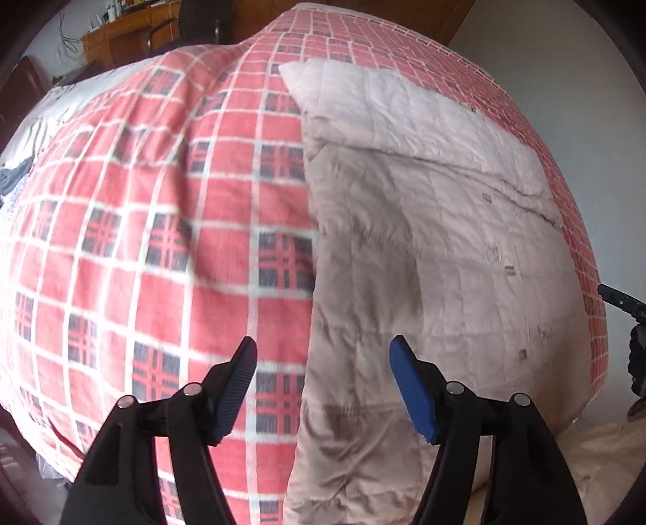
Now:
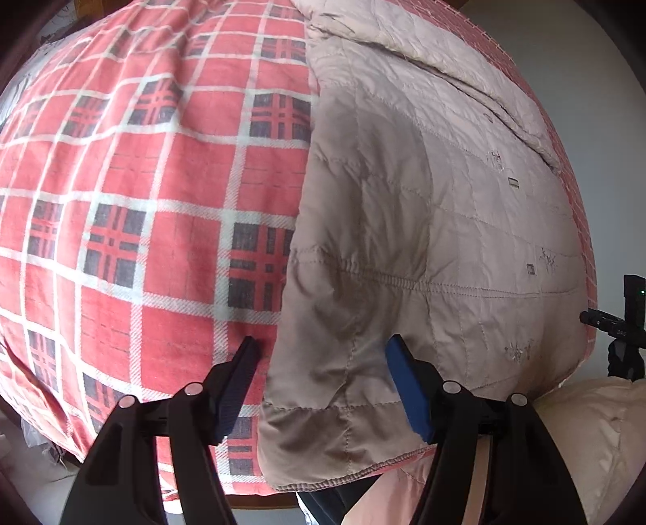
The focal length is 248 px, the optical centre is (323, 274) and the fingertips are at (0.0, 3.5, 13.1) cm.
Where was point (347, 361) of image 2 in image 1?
[345, 469]
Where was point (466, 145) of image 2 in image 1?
[461, 253]
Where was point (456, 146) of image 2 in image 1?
[451, 259]
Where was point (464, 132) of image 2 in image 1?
[460, 235]
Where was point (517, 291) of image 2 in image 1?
[505, 381]
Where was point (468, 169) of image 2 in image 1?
[461, 284]
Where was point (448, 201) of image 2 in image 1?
[438, 327]
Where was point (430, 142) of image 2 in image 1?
[424, 270]
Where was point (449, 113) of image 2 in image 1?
[445, 217]
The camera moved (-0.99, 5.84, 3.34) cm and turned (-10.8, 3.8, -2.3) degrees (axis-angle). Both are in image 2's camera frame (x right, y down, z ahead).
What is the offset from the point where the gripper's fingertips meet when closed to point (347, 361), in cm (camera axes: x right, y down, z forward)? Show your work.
In image 1: (345, 469)
Lens distortion: too large to triangulate
Estimated depth: about 10.8 cm
Right of the camera: about 1.1 cm
Down from the camera: about 4.0 cm
Offset = (right, down, depth) - fingertips = (1.1, 4.0, 10.8) - (0.0, 3.5, 13.1) = (1.1, 0.5, -2.3) cm
Between the fingers? yes
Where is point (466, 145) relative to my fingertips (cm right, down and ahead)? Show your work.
In image 1: (461, 253)
Lens distortion: too large to triangulate
Estimated depth: about 16.5 cm
Right of the camera: about 12.2 cm
Down from the camera: about -11.0 cm
Offset = (right, down, depth) - fingertips = (12.2, -11.0, 16.5) - (0.0, 3.5, 13.1) = (12.2, -14.5, 3.4) cm
Between the fingers? no
